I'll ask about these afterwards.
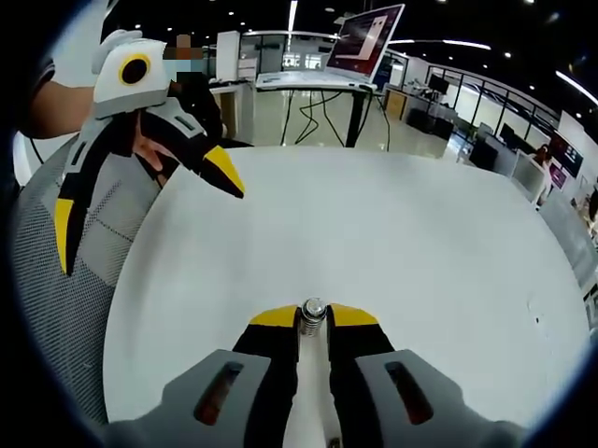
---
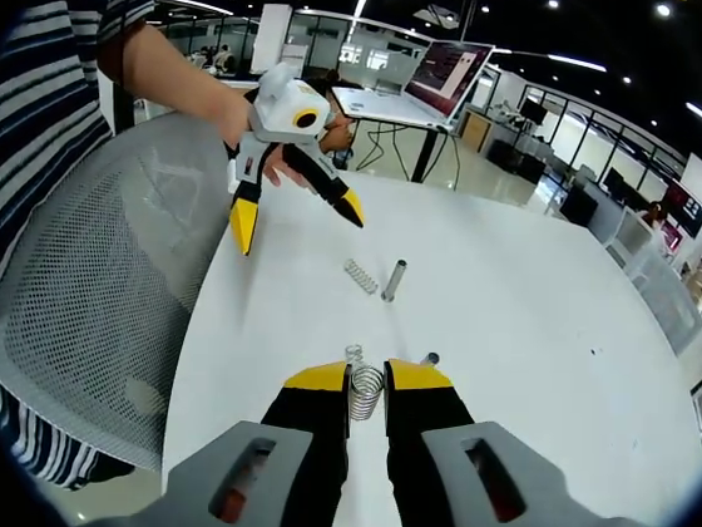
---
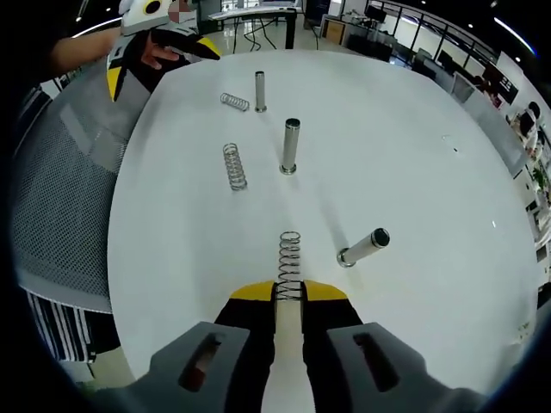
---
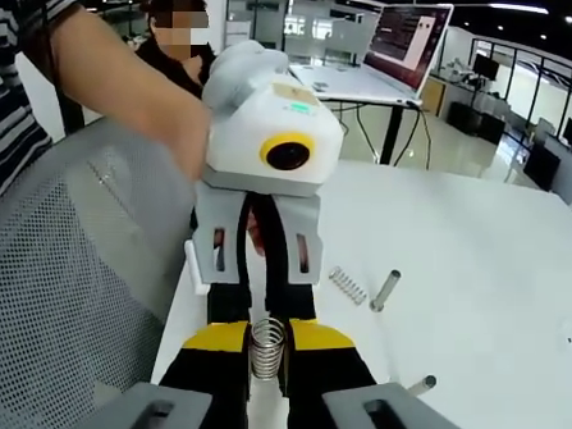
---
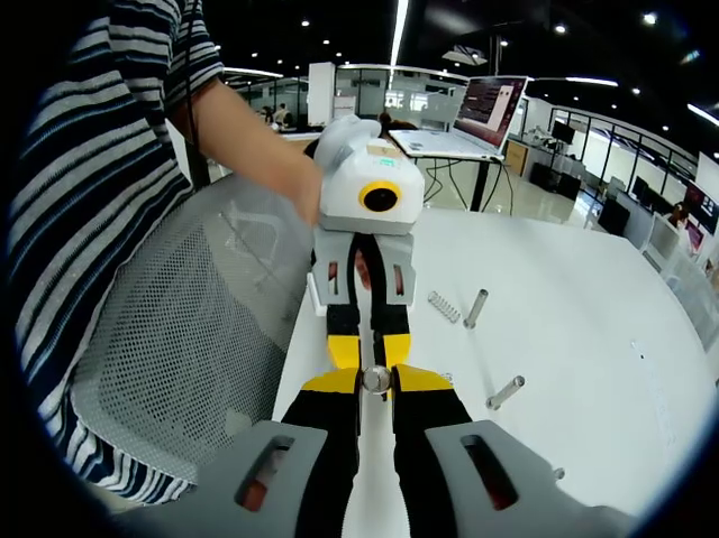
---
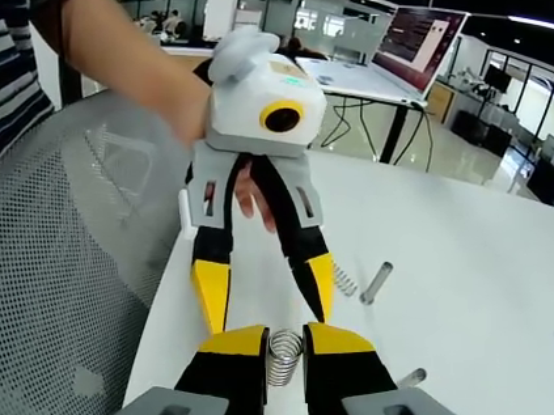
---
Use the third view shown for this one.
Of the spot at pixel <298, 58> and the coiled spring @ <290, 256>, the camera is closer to the coiled spring @ <290, 256>.
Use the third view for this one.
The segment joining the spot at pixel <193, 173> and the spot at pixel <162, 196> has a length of 42 mm.
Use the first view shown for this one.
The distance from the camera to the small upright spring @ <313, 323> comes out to 118 mm.
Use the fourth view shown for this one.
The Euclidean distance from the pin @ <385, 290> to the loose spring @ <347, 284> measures 53 mm.
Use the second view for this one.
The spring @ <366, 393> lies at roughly 117 mm from the camera.
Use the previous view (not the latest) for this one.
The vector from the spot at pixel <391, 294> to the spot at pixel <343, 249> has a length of 50 mm.
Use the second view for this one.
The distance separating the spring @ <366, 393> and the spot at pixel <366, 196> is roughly 431 mm.
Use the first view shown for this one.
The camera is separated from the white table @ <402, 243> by 225 mm.
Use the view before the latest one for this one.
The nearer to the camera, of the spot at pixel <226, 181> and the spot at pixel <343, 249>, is the spot at pixel <343, 249>.
